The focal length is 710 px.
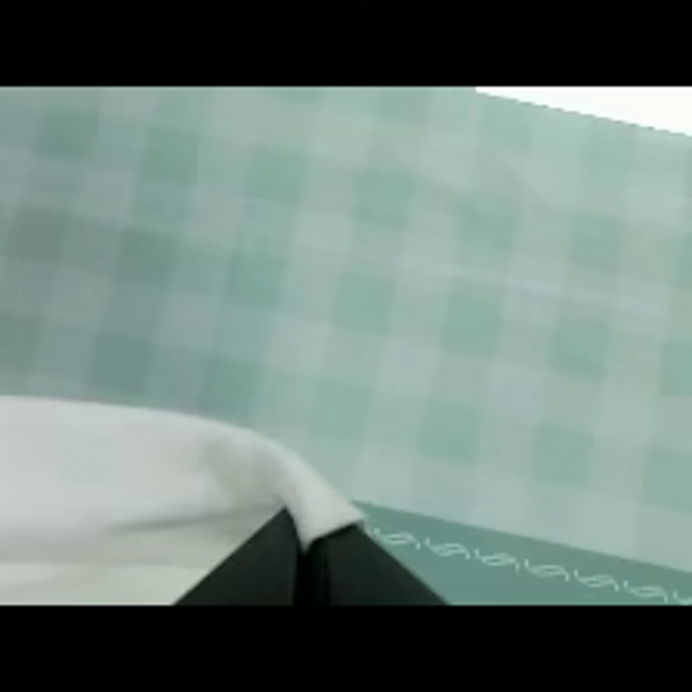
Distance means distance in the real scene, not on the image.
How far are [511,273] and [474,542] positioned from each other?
19.4cm

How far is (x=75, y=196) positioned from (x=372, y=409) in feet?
0.870

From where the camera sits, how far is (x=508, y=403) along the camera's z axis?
1.643 feet

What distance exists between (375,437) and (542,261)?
17.8 cm

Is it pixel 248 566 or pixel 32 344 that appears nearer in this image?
pixel 248 566

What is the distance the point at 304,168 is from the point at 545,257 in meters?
0.188

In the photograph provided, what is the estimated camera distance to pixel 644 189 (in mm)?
527

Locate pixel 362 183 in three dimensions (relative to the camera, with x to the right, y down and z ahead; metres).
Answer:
(0.046, -0.148, 0.523)

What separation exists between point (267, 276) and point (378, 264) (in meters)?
0.081

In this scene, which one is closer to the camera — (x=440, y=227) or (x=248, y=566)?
(x=248, y=566)

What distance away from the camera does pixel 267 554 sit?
0.154 m

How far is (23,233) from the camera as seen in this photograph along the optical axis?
0.512 m

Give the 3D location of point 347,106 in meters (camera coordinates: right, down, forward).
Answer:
(0.035, -0.209, 0.531)

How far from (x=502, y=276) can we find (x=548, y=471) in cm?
14.3

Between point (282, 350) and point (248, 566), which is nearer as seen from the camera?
point (248, 566)

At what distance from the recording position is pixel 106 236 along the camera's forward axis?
51.3cm

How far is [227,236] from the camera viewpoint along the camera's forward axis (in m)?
0.516

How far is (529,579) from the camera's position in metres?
0.486

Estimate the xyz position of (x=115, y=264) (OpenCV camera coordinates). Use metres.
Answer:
(-0.133, -0.087, 0.510)

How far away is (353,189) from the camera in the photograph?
20.54 inches

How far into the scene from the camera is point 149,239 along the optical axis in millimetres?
514
